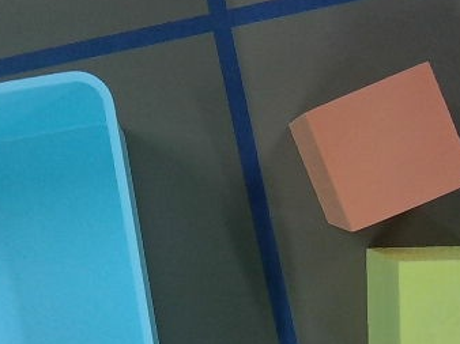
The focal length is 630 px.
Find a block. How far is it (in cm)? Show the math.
Position in the image: (380, 148)
Endpoints: (357, 90), (406, 209)
Apparent size = √((406 - 357)² + (209 - 90)²) = 129 px
Physical size ≈ 6.1 cm
Depth = focal length × physical size / apparent size = 630 × 6.1 / 129 = 29.8 cm
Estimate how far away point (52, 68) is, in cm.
35.8
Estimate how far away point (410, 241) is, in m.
0.359
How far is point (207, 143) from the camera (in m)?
0.358
